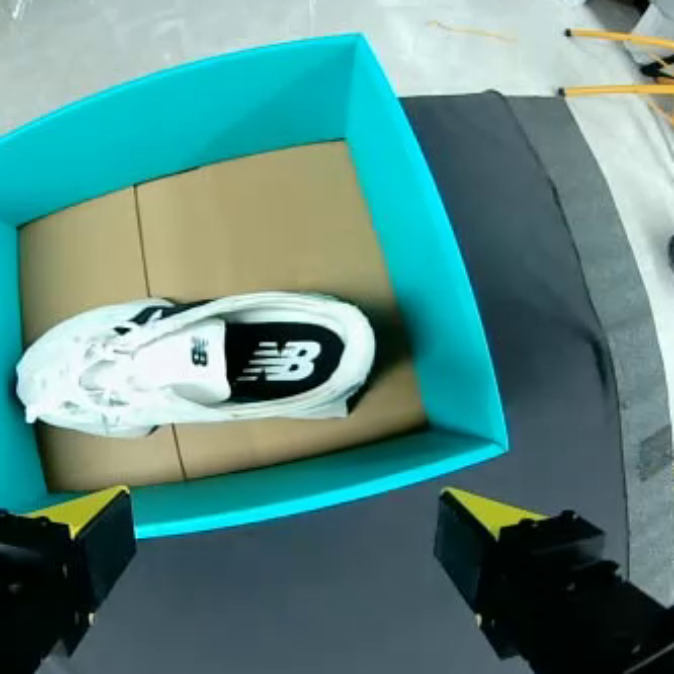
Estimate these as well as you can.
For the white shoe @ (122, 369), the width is 8 cm.
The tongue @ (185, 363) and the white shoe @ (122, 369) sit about 5 cm from each other.
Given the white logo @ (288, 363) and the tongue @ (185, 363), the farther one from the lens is the white logo.
